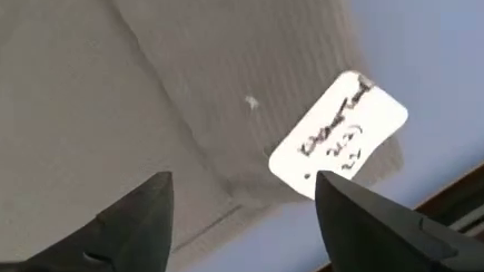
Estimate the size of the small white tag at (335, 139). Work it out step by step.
True size: about 6.2 cm
Edges: (292, 187), (381, 89)
Apparent size = sqrt((381 - 292)^2 + (187 - 89)^2) = 132 px
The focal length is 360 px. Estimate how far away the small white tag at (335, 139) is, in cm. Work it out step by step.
Distance from the camera = focal length * true size / apparent size = 360 * 6.2 / 132 = 16.9 cm
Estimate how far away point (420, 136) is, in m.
0.178
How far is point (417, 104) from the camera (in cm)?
17.0
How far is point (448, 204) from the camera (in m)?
0.201
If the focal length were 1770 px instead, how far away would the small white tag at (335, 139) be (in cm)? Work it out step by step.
Distance from the camera = focal length * true size / apparent size = 1770 * 6.2 / 132 = 83.1 cm
